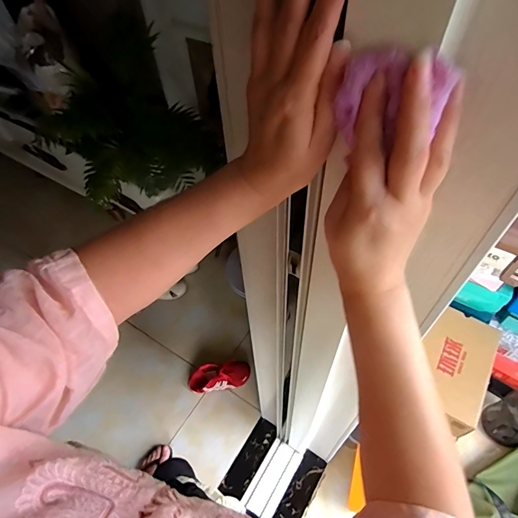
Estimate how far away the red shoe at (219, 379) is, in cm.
139.9
